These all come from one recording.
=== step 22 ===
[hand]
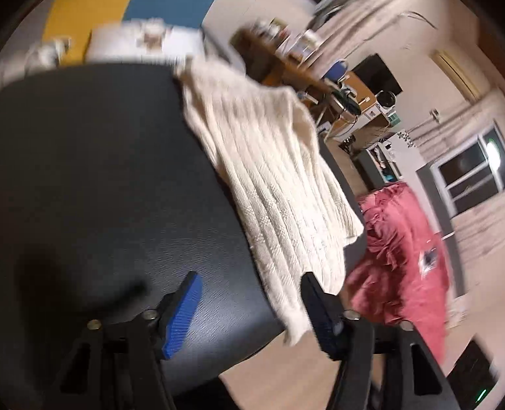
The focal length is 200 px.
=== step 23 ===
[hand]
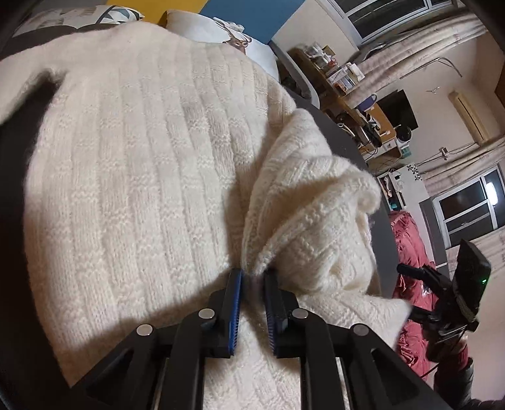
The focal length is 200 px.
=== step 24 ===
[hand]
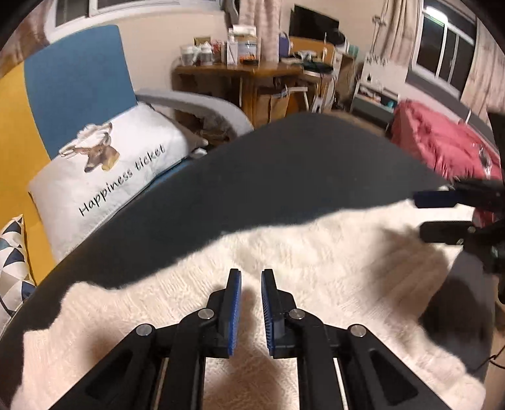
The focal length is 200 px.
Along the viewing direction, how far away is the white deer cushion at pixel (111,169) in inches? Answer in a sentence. Seen from the camera, the white deer cushion at pixel (111,169) lies at a depth of 15.8 inches.
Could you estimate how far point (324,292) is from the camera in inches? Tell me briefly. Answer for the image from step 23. The distance between the lens and point (324,292) is 4.3 inches.
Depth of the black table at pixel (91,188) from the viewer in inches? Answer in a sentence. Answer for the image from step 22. The black table at pixel (91,188) lies at roughly 6.2 inches from the camera.
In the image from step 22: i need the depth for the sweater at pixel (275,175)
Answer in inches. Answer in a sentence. Looking through the camera, the sweater at pixel (275,175) is about 10.5 inches away.
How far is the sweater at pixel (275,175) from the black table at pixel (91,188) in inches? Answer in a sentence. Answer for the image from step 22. The estimated distance from the black table at pixel (91,188) to the sweater at pixel (275,175) is 8.8 inches.
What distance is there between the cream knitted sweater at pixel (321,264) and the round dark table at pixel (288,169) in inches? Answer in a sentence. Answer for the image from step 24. The cream knitted sweater at pixel (321,264) and the round dark table at pixel (288,169) sit about 5.7 inches from each other.
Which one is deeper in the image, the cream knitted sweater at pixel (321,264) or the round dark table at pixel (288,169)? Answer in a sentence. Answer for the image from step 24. Out of the round dark table at pixel (288,169) and the cream knitted sweater at pixel (321,264), the one further from the camera is the round dark table.
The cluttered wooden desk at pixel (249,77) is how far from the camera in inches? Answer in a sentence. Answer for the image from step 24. The estimated depth of the cluttered wooden desk at pixel (249,77) from the camera is 27.9 inches.
